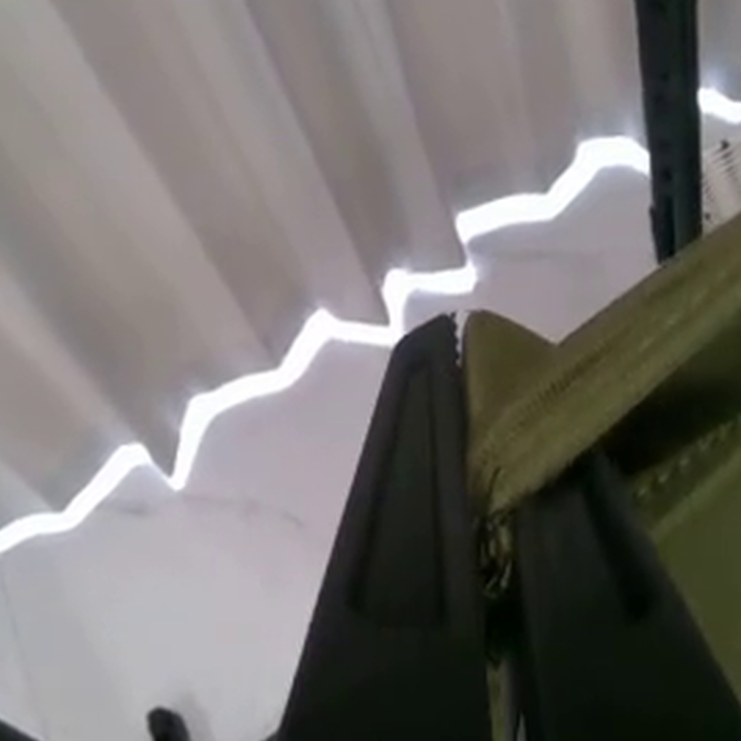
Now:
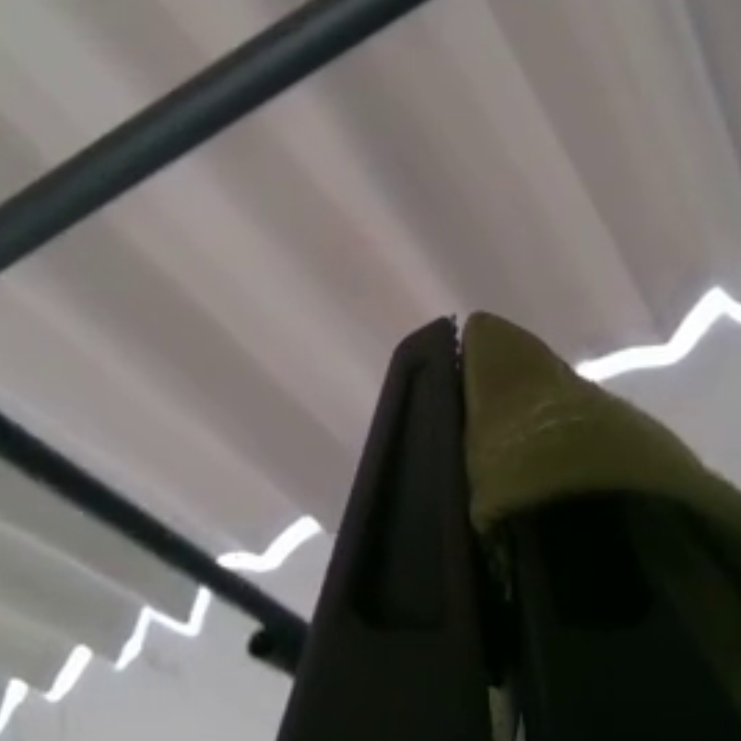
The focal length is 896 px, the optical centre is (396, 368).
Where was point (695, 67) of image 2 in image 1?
[248, 60]
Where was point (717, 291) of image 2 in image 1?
[321, 313]
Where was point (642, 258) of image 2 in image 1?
[235, 269]
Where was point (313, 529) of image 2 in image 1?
out of view
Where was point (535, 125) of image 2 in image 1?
[95, 114]
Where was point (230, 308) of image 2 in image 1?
out of view
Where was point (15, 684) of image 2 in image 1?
out of view
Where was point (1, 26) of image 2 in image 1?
out of view
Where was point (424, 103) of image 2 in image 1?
out of view
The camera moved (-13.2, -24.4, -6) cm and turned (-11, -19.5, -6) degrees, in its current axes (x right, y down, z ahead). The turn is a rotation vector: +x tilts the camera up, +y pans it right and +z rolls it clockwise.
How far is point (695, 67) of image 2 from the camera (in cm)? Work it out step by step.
Match in image 1: (248, 60)
Lens distortion: small
With the camera's turn undone = (248, 60) rotated by (11, 19.5, 6) degrees = (603, -152)
Shift in y = -152 - 67 = -219 px
Pixels from centre = -152 - 368 = -520 px
Depth = (focal length × move down - pixels from centre × move ahead) / shift = (896 × (-24.4) - (-520) × (-6)) / (-219) = (-21862.4 - 3120) / (-219) = -24982.4 / (-219) = 114.1 cm
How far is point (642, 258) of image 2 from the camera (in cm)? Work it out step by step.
Match in image 1: (235, 269)
Lens distortion: small
With the camera's turn undone = (235, 269) rotated by (11, 19.5, 6) degrees = (564, 87)
Shift in y = 87 - 258 = -171 px
Pixels from centre = 87 - 368 = -281 px
Depth = (focal length × move down - pixels from centre × move ahead) / shift = (896 × (-24.4) - (-281) × (-6)) / (-171) = (-21862.4 - 1686) / (-171) = -23548.4 / (-171) = 137.7 cm
